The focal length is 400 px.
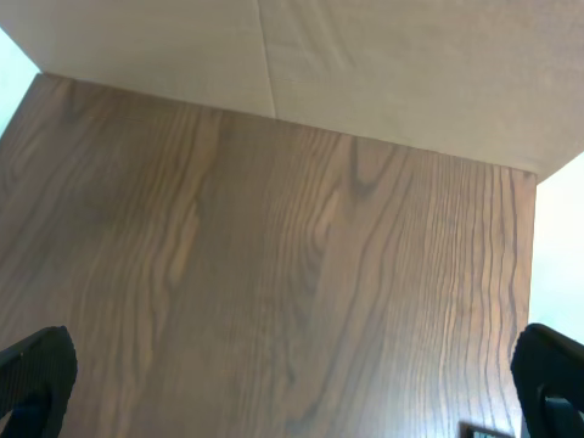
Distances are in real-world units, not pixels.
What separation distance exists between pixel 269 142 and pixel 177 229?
7.29 inches

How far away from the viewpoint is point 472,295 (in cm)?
50.8

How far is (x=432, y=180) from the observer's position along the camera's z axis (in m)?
0.562

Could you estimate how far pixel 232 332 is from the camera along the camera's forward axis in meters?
0.506

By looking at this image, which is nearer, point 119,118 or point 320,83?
point 320,83

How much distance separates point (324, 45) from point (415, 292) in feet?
1.061

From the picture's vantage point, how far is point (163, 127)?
612mm

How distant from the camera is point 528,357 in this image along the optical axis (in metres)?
0.091

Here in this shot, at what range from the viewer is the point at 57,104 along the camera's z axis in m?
0.634

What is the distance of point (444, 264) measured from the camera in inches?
20.57

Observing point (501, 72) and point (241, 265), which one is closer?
point (501, 72)

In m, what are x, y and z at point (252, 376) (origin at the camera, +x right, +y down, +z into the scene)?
(-0.049, 0.194, 0.488)

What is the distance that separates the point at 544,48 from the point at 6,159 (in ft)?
2.356

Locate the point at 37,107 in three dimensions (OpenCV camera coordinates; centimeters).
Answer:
(-41.0, -17.9, 63.4)

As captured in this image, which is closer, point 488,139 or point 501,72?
point 501,72

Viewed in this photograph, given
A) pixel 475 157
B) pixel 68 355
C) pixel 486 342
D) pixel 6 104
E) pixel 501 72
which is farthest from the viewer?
pixel 6 104

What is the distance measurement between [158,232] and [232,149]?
0.163 metres

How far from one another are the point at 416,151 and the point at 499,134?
0.115 metres

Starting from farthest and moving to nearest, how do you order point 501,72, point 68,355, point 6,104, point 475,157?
1. point 6,104
2. point 475,157
3. point 501,72
4. point 68,355

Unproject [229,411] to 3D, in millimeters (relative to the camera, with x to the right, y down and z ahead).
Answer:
(-76, 232, 476)

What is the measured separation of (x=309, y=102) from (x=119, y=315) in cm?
38.2

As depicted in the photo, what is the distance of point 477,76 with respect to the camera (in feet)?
1.360

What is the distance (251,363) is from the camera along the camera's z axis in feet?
1.617
